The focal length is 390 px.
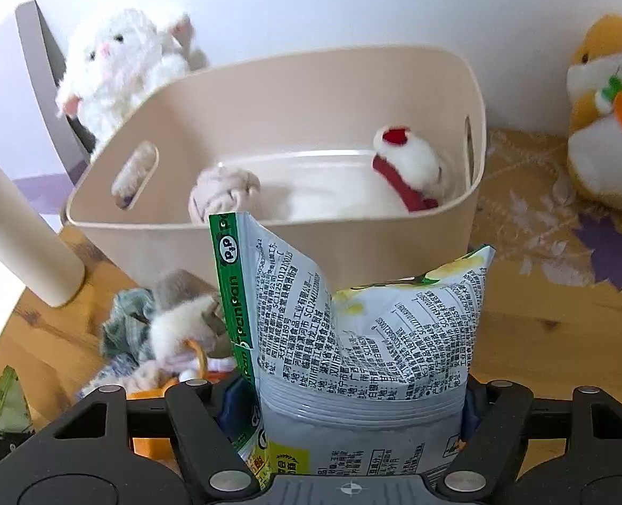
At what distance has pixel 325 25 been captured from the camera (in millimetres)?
347

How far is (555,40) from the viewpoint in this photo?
262 millimetres

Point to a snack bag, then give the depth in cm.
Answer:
[353, 347], 8.6 cm

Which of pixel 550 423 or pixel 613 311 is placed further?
pixel 613 311

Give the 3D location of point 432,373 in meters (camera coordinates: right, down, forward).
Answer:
(0.027, 0.028, 0.083)

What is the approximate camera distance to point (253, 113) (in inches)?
14.13

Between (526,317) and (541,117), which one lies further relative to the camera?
(541,117)

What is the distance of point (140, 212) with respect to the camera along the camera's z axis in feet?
1.069

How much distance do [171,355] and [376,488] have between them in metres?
0.187

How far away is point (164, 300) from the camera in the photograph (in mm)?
222

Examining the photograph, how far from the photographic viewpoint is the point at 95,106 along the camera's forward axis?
347 mm

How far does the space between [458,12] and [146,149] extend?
1.024 ft

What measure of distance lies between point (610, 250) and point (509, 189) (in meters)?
0.104

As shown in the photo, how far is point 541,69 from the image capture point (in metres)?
0.292

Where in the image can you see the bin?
(300, 240)

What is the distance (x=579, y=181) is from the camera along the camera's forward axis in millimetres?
261

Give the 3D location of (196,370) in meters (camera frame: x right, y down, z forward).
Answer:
(-0.067, 0.066, 0.211)

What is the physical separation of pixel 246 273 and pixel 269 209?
26.7 centimetres

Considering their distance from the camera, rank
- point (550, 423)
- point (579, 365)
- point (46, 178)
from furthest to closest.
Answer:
point (46, 178)
point (579, 365)
point (550, 423)
